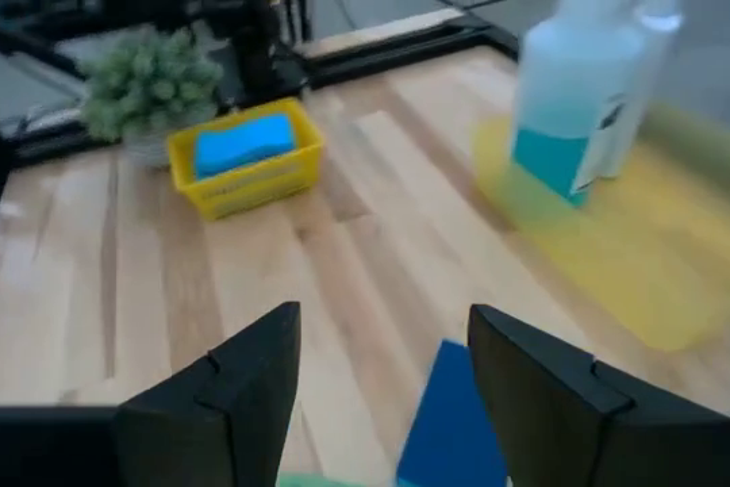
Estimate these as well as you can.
<question>fingers to the sponge located at (x=231, y=148) how far
Use mm. Roughly is fine. Use a full sentence.</question>
<answer>The distance separating the sponge located at (x=231, y=148) from the fingertips is 400 mm.</answer>
<question>Give me the depth of the white bottle located at (x=580, y=46). Use mm. Roughly is fine. Use a full sentence.</question>
<answer>The scene depth at the white bottle located at (x=580, y=46) is 318 mm.</answer>
<question>Please say if the white bottle located at (x=580, y=46) is on the left or right of the tool. Use a full sentence.</question>
<answer>Horizontally, the white bottle located at (x=580, y=46) is offset from the gripper to the right.</answer>
<question>Find how much the white bottle located at (x=580, y=46) is above or below the end effector axis, per the wrist camera. Use mm. Roughly is fine. Use a full sentence.</question>
<answer>In the eye-in-hand camera, the up/down gap between the gripper's aim and the white bottle located at (x=580, y=46) is 80 mm up.</answer>
